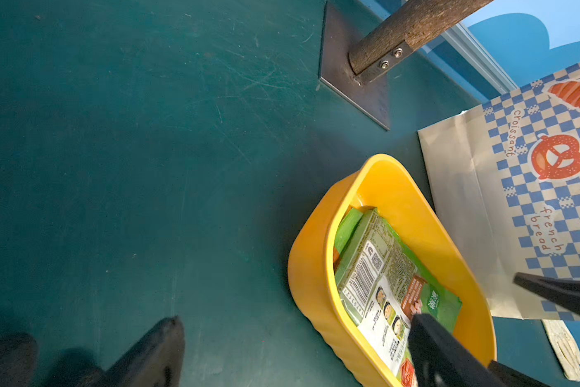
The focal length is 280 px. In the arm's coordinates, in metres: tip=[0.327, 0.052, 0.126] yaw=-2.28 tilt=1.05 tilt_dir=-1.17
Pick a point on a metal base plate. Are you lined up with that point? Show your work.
Metal base plate: at (368, 96)
Where the gripper would land if lowered vertically: (190, 306)
Error right in the picture: about 0.202 m
Error up in the picture: about 0.234 m
Picture right, in the arm's axes = (cos(yaw), sin(yaw)) = (cos(-2.28), sin(-2.28)) = (-0.651, -0.759)
Picture up, in the arm's axes = (-sin(yaw), cos(yaw)) = (0.759, -0.651)
Move = error right * picture right + error up * picture up = 0.202 * (-0.651, -0.759) + 0.234 * (0.759, -0.651) = (0.046, -0.306) m
Target = tip + move = (0.327, 0.052) + (0.046, -0.306) = (0.373, -0.254) m
Distance to move = sqrt(0.046^2 + (-0.306)^2) = 0.309 m
Lined up (within 0.02 m)? 0.309 >= 0.02, so no
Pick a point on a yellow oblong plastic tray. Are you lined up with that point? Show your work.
Yellow oblong plastic tray: at (382, 186)
Where the gripper would land if lowered vertically: (190, 306)
Error right in the picture: about 0.162 m
Error up in the picture: about 0.097 m
Picture right, in the arm's axes = (cos(yaw), sin(yaw)) = (cos(-2.28), sin(-2.28)) = (-0.651, -0.759)
Picture up, in the arm's axes = (-sin(yaw), cos(yaw)) = (0.759, -0.651)
Move = error right * picture right + error up * picture up = 0.162 * (-0.651, -0.759) + 0.097 * (0.759, -0.651) = (-0.032, -0.186) m
Target = tip + move = (0.327, 0.052) + (-0.032, -0.186) = (0.295, -0.134) m
Distance to move = sqrt((-0.032)^2 + (-0.186)^2) = 0.189 m
Lined up (within 0.02 m)? 0.189 >= 0.02, so no
